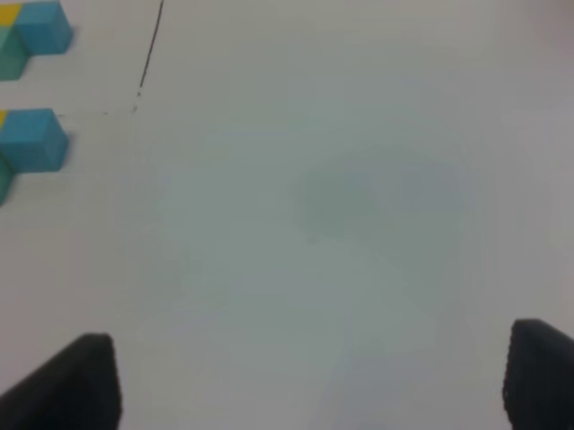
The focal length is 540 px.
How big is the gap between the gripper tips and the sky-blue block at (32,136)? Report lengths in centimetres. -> 34.5cm
